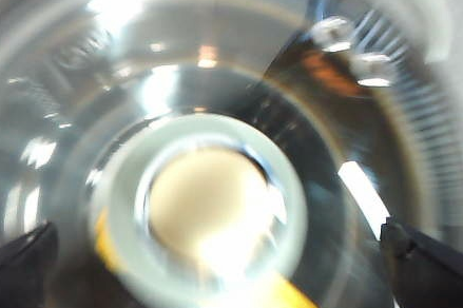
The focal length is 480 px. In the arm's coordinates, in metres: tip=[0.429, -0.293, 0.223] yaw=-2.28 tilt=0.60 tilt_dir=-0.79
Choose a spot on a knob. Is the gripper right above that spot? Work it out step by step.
Knob: pixel (203, 210)
Spot straight below the gripper: (216, 238)
Offset right in the picture ≈ -0.004 m
Offset up in the picture ≈ 0.008 m
Picture right, in the arm's axes = (cos(yaw), sin(yaw)) = (cos(-2.28), sin(-2.28)) = (-0.651, -0.759)
Picture up, in the arm's axes = (-sin(yaw), cos(yaw)) = (0.759, -0.651)
Move = offset right × picture right + offset up × picture up = -0.004 × (-0.651, -0.759) + 0.008 × (0.759, -0.651) = (0.009, -0.002) m
New position = tip + move = (0.429, -0.293) + (0.009, -0.002) = (0.438, -0.295) m
Length of the move = √(0.009² + (-0.002)²) = 0.009 m
Lined up (within 0.02 m)? 0.009 < 0.02, so yes
